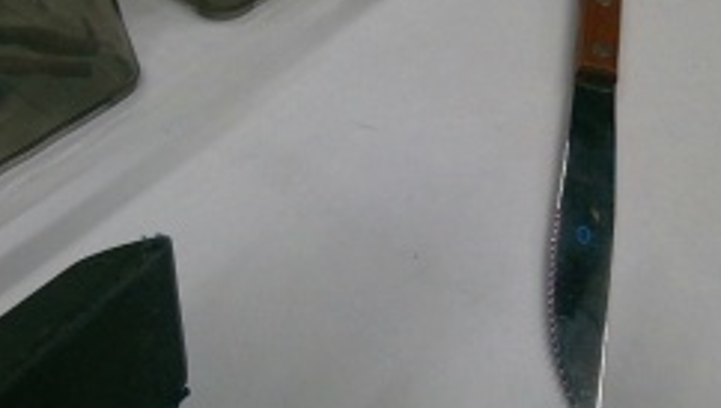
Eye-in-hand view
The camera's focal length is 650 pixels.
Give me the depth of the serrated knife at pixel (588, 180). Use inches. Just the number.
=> 6.6
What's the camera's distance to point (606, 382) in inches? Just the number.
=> 5.4
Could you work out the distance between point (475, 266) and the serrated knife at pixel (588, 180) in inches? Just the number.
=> 1.6
